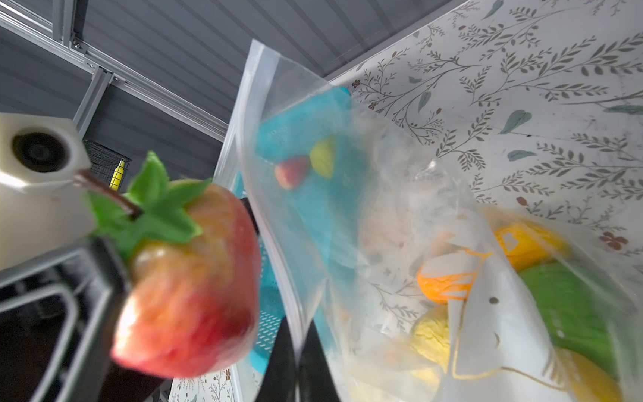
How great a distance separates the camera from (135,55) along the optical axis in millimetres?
578

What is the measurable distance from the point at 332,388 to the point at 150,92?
84.9 cm

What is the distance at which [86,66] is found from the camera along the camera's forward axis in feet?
1.855

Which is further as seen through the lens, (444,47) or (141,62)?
(141,62)

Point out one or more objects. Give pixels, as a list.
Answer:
- white label [496, 317]
- red apple [186, 298]

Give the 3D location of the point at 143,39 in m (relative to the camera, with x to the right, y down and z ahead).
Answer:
(-0.417, -0.355, 0.531)

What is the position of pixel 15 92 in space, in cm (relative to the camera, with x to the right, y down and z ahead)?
(-67.0, -22.3, 47.7)

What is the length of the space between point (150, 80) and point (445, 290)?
0.829 metres

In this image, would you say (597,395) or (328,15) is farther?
(328,15)

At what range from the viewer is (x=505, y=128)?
0.987 feet

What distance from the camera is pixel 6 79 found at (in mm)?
467

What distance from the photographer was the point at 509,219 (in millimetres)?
277

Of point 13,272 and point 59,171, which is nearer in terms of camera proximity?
point 13,272

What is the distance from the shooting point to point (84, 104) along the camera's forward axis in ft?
1.812

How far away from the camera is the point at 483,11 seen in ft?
1.165

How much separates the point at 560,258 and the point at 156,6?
0.706m

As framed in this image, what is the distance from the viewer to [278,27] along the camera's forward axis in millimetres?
485
